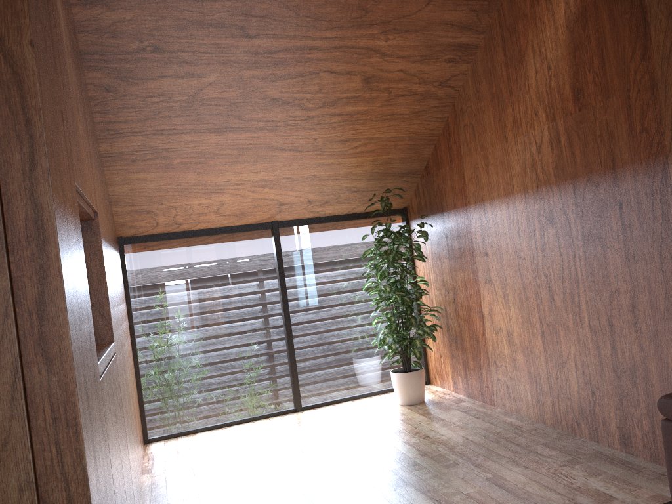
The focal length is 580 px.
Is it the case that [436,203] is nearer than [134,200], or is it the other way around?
[134,200]

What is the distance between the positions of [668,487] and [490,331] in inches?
64.7

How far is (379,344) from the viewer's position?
454cm

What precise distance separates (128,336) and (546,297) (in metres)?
2.80

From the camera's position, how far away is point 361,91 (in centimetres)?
380

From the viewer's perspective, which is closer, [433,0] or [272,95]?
[433,0]

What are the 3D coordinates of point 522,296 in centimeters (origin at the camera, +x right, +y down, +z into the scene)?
(111, 26, 365)

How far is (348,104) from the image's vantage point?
152 inches

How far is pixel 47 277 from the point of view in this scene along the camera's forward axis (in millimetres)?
1488

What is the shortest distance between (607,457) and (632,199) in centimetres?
130

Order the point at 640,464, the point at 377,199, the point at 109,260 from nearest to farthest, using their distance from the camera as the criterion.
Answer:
the point at 640,464 → the point at 109,260 → the point at 377,199

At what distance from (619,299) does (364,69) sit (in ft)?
6.59

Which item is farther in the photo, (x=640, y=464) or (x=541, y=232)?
(x=541, y=232)

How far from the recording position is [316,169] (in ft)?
14.2

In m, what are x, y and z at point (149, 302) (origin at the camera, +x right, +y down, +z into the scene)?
(-1.49, 0.36, 4.43)

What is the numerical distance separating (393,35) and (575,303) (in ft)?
6.17

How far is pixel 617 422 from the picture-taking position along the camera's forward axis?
3001 millimetres

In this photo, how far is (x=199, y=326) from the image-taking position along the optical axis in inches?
179

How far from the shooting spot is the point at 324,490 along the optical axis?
9.84 feet

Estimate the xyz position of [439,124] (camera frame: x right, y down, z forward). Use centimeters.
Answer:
(69, -97, 429)

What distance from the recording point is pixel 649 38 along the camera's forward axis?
254 cm

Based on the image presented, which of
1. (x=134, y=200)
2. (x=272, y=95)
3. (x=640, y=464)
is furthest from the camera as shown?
(x=134, y=200)

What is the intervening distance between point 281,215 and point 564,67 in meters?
2.43
